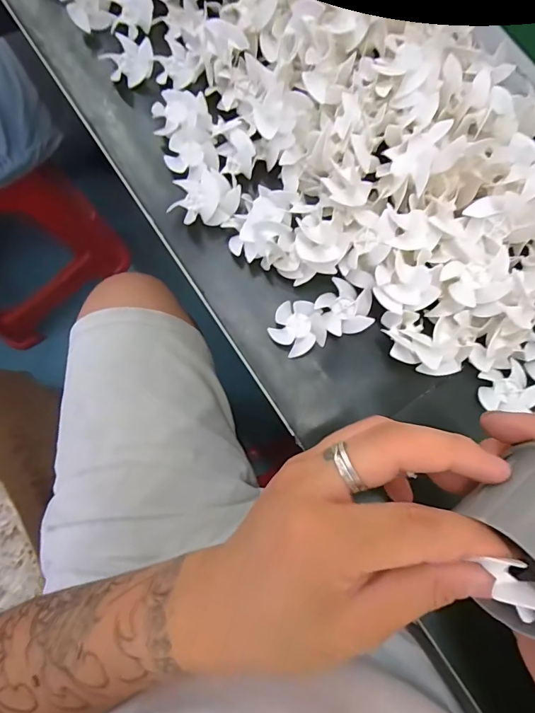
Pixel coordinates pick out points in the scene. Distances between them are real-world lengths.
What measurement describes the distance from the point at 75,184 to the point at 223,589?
3.208 feet

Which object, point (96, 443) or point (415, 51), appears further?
point (96, 443)

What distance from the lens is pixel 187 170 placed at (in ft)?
1.07

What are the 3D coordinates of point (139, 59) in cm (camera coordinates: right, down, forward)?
(-10.5, -24.4, 34.4)

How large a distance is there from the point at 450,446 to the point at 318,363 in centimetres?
15.8

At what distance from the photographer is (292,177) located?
0.32m

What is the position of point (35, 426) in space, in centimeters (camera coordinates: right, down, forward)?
(-39.4, 11.8, 70.8)

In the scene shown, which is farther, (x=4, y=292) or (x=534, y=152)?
(x=4, y=292)

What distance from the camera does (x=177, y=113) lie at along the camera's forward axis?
326 mm

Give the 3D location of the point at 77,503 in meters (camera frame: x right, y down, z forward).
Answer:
(-0.183, 0.141, 0.402)

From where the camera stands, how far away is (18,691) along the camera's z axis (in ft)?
0.78

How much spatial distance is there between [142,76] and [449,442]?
36.7cm

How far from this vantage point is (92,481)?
0.41 metres

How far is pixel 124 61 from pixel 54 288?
0.77 metres

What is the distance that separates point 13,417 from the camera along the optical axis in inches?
27.12

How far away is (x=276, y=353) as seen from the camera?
31.6 centimetres

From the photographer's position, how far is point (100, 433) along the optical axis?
0.42m

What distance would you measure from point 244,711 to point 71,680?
96 mm

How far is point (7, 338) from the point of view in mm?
1026

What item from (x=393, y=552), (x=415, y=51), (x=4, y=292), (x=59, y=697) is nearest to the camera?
(x=393, y=552)

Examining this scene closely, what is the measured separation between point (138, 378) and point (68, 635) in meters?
0.23

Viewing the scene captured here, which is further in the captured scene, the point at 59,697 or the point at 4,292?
the point at 4,292

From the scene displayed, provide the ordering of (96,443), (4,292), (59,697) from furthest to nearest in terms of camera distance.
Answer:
(4,292) → (96,443) → (59,697)
